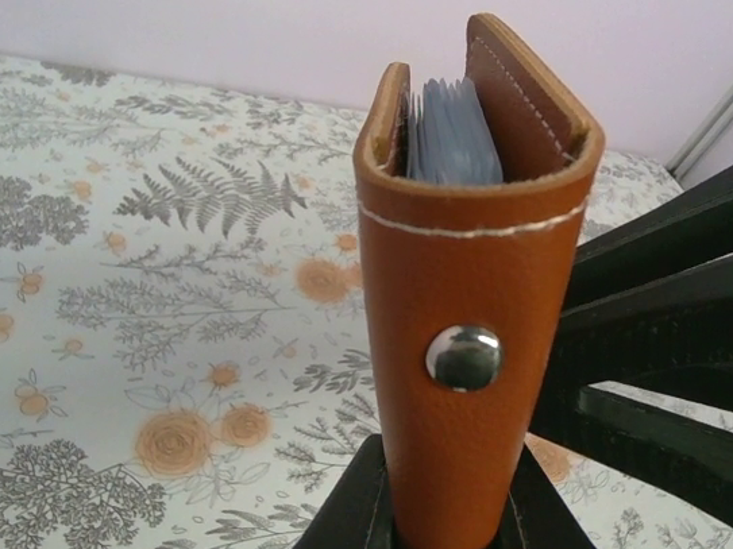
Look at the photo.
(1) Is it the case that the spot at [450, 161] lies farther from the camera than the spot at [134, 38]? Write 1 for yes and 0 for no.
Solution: 0
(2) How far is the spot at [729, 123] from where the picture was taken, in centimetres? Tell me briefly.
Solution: Around 84.9 cm.
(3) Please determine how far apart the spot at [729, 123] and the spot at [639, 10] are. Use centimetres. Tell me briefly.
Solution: approx 30.7 cm
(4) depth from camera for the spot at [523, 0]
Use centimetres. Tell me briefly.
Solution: Roughly 62.6 cm from the viewpoint.
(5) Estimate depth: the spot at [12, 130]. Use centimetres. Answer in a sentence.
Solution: The spot at [12, 130] sits about 48.3 cm away.
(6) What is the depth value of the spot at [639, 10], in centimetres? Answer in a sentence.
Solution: The camera is 67.3 cm from the spot at [639, 10].
